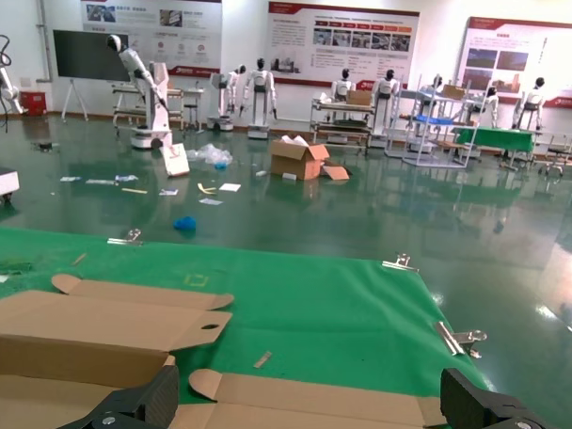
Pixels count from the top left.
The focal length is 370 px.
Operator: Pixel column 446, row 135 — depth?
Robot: 6.02 m
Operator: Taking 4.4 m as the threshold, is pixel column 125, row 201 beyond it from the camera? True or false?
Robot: false
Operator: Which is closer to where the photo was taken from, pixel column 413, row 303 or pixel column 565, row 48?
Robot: pixel column 413, row 303
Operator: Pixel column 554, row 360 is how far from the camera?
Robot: 1.68 m
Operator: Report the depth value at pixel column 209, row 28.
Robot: 6.06 m
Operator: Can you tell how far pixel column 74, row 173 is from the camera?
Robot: 3.85 m
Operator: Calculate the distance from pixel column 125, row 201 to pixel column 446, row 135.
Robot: 5.04 m
